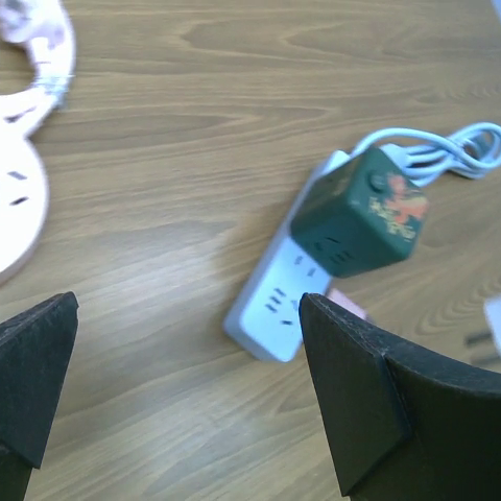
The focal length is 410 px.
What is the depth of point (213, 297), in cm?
26.9
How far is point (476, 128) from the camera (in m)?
0.408
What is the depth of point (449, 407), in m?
0.062
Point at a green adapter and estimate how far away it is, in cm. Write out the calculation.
Location: (358, 221)
Edge pixels: (317, 262), (405, 177)
Size in the image = √((405 - 317)² + (262 - 177)²) = 122 px
Actual size ≈ 7.5 cm
Depth = focal length × actual size / size in the image = 410 × 7.5 / 122 = 25.2 cm
